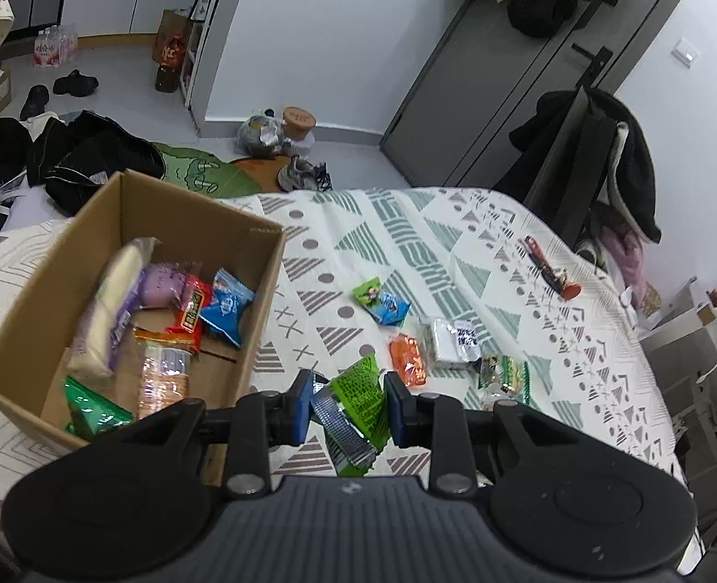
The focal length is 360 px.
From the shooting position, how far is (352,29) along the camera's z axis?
108.1 cm

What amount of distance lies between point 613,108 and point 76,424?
1107 millimetres

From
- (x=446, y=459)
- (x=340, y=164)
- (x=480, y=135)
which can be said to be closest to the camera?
(x=446, y=459)

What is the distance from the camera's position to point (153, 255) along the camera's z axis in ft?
0.918

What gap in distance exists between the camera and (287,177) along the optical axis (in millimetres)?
1133

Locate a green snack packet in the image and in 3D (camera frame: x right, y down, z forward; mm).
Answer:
[356, 404], at (-1, 44, 133)

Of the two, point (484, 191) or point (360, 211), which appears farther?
point (484, 191)

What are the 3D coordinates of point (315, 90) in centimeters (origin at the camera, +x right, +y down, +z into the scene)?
(-16.8, -81.2, 126.5)

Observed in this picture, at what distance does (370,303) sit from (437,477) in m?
0.301

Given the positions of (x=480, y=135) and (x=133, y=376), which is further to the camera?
(x=480, y=135)

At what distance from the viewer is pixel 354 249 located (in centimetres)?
41.9

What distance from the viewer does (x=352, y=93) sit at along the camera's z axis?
136.3 centimetres

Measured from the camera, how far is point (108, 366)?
7.55 inches

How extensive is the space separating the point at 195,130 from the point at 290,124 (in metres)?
0.383

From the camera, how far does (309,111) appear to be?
4.429 ft

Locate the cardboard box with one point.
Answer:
(268, 282)

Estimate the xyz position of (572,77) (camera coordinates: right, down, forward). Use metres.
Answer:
(0.759, -0.755, 0.914)

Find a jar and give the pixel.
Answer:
(299,122)

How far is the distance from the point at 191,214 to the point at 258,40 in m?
1.092

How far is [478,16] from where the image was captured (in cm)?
111.0
